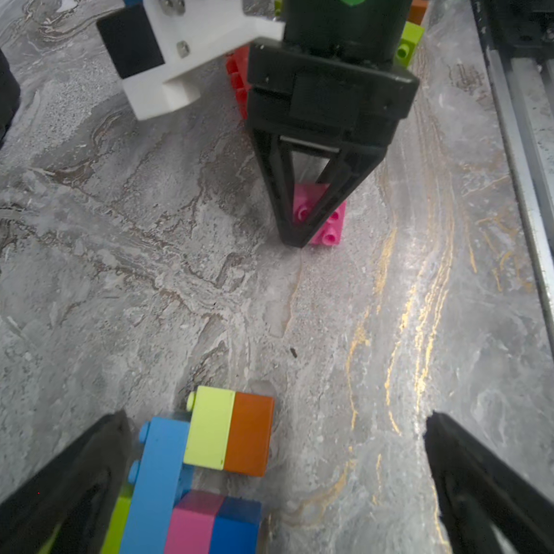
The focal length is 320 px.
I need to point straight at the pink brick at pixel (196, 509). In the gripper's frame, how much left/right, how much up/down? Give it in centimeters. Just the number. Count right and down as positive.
(-3.7, +7.5)
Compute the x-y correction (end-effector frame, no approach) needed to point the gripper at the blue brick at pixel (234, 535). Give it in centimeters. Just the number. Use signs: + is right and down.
(-1.8, +7.7)
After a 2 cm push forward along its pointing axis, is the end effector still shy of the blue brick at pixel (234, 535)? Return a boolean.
false
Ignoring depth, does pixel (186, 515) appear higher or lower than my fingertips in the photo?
lower
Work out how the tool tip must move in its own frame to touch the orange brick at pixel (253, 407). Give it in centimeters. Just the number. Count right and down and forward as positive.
(-1.1, +4.5, +4.5)
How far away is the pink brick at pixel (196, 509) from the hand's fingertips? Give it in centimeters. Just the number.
8.5
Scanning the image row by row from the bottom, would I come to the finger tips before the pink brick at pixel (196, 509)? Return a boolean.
false
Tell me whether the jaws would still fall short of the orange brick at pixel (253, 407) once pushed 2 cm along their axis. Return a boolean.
true
